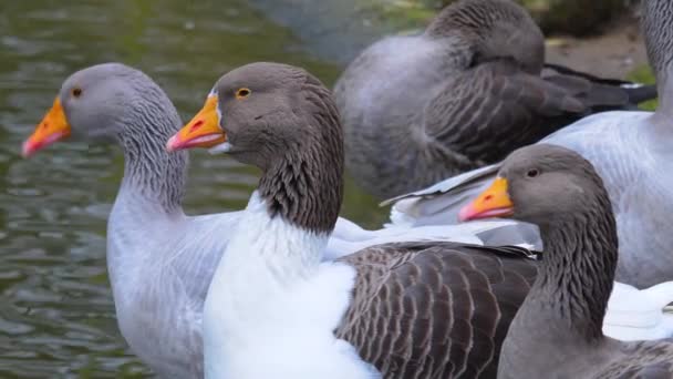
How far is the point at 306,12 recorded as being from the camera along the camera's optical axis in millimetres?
23516

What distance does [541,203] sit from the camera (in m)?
9.47

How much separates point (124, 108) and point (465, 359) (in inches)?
136

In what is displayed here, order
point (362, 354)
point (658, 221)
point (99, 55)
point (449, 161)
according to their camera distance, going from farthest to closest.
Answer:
point (99, 55), point (449, 161), point (658, 221), point (362, 354)

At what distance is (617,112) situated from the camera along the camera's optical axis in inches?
545

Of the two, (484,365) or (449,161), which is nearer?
(484,365)

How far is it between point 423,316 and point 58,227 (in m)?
6.73

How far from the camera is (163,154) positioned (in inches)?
500

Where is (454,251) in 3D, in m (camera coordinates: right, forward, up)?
(0.45, 10.42, -0.24)

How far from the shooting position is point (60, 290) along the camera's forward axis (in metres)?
14.9

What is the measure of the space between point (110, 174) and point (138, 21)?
5.56 meters

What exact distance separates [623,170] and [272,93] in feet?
10.1

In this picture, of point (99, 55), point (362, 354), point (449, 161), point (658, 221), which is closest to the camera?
point (362, 354)

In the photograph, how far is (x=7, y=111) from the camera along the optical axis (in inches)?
763

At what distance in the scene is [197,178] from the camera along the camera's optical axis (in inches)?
706

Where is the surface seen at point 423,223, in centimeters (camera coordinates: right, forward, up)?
(43, 1335, -17)

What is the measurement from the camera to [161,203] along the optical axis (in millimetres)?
12484

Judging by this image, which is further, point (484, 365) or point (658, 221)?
point (658, 221)

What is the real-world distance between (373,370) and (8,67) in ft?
37.9

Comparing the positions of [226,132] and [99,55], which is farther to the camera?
[99,55]

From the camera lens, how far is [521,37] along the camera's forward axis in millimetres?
16203

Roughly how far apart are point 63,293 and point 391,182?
2467mm

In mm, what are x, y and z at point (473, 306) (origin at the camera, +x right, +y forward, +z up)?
(503, 10008, -430)
